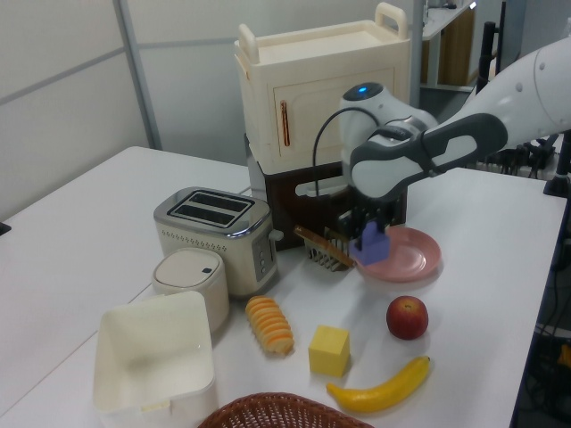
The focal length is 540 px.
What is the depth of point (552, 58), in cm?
64.8
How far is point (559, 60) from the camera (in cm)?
63.9
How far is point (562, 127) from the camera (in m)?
0.679
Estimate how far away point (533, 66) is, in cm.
66.6
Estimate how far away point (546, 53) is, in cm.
66.1
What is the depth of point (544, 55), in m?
0.660
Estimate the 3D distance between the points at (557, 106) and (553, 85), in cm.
2.6
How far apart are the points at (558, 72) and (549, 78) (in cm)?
1.1
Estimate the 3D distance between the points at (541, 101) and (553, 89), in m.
0.020
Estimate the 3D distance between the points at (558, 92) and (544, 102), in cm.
2.1
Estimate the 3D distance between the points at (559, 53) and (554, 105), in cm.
6.0
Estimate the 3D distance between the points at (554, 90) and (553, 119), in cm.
4.0
